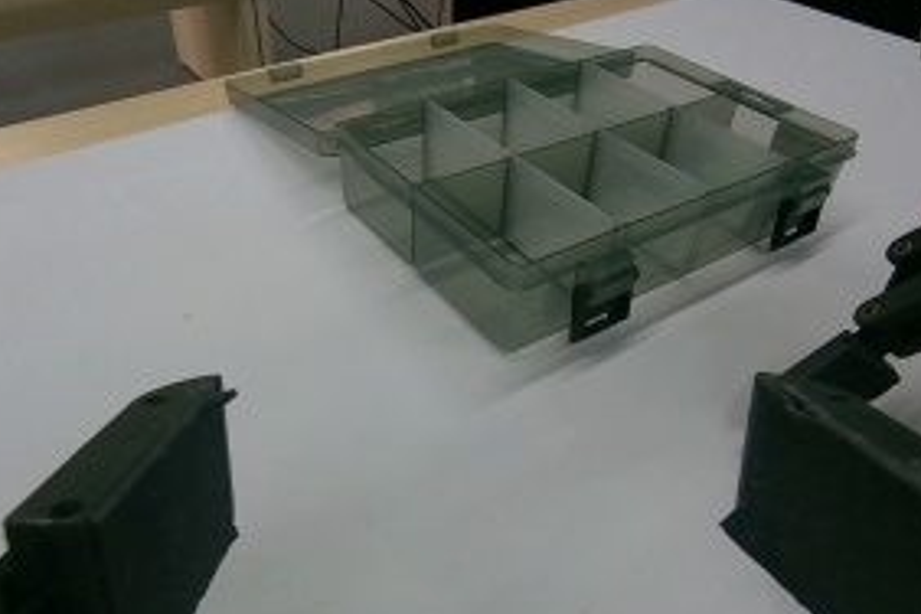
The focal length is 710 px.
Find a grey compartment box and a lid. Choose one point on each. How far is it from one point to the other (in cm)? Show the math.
Grey compartment box: at (514, 220), depth ≈ 29.7 cm
Lid: at (302, 96), depth ≈ 41.4 cm
Gap in the image plane ≈ 14.7 cm
Depth gap = 41.4 − 29.7 = 11.7 cm
Distance = √(gap in the image plane² + depth gap²) = √(14.7² + 11.7²) = 18.8 cm
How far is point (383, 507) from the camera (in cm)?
21.3
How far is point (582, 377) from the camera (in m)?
0.257
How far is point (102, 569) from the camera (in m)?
0.065
